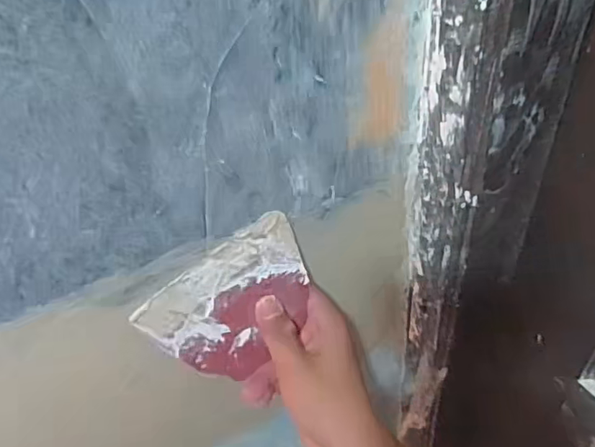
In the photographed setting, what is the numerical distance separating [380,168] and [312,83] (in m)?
0.103

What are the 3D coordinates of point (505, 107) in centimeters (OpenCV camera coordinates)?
(13.3, -7.4, 33.5)

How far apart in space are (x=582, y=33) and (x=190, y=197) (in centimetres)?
26.7

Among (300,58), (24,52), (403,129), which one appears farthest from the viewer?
(403,129)

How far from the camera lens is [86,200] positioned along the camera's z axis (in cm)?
28.5

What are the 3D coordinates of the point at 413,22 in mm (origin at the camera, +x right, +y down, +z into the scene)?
(72, -125, 325)

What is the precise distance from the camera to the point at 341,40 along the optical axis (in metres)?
0.306

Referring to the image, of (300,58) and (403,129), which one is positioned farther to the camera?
(403,129)

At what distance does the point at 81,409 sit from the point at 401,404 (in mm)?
402

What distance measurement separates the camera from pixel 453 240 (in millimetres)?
423

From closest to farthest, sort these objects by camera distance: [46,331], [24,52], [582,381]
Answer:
[24,52] → [582,381] → [46,331]

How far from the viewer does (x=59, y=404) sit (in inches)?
21.88

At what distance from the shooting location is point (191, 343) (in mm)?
373

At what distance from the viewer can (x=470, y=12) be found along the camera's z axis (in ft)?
0.980

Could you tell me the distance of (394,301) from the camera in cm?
53.1

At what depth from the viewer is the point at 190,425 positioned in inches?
24.87

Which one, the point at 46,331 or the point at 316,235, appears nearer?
the point at 316,235

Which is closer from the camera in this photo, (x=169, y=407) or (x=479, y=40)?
(x=479, y=40)

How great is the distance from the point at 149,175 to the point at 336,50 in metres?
0.131

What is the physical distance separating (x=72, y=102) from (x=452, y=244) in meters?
0.302

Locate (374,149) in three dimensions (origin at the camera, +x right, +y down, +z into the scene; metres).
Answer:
(0.056, -0.053, 0.378)

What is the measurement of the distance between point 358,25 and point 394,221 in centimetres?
18.3

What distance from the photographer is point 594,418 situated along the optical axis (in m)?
0.498
